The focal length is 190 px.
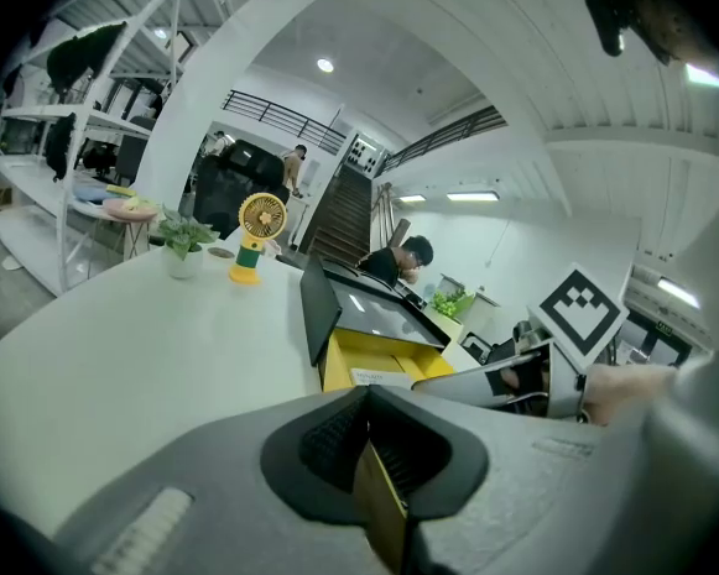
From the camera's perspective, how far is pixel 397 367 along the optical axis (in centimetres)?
27.2

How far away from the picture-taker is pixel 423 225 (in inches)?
187.17

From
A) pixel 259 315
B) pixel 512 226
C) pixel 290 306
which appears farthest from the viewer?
pixel 512 226

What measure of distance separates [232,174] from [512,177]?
344.9 centimetres

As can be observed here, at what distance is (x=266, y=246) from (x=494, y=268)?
3.165 meters

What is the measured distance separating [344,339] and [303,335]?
57mm

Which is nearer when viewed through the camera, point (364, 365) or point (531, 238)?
point (364, 365)

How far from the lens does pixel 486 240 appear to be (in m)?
2.902

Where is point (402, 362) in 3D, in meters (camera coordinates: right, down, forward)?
(0.071, 0.125, 0.290)

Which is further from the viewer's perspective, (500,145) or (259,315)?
(500,145)

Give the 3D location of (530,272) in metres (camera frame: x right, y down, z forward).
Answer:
(2.409, -0.231, 2.064)

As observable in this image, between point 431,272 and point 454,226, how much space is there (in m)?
1.156

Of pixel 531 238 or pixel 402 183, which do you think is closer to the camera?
pixel 531 238

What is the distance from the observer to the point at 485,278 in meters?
2.705

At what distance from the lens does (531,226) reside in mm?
2183

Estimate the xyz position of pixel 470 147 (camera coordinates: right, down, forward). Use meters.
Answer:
(1.672, -2.171, 2.212)

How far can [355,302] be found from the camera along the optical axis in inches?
11.18

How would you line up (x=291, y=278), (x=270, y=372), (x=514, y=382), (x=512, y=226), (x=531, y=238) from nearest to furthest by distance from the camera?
1. (x=514, y=382)
2. (x=270, y=372)
3. (x=291, y=278)
4. (x=531, y=238)
5. (x=512, y=226)

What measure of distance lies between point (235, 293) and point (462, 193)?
3.775 metres

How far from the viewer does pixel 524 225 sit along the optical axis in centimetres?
230.5

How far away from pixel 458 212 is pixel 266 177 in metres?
4.122

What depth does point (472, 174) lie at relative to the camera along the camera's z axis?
2697 millimetres

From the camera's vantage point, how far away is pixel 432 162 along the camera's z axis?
313.6cm
